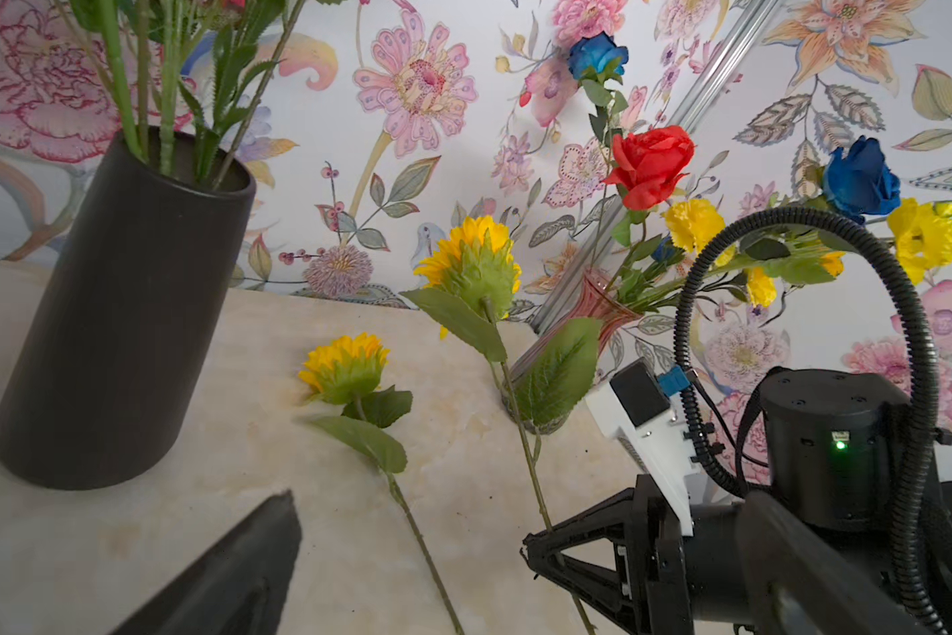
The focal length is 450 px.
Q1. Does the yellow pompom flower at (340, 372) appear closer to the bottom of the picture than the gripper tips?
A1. No.

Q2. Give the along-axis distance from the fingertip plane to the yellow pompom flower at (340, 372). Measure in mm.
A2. 286 mm.

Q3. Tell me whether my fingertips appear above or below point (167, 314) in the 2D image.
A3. Below.

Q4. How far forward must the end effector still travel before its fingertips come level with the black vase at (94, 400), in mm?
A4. 137 mm.

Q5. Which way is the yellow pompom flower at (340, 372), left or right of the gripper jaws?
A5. Left.

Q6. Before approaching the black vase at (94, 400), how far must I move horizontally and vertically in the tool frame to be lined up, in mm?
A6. Left 246 mm, down 94 mm.

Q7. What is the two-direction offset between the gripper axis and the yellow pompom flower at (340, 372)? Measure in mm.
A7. Left 175 mm, down 197 mm.

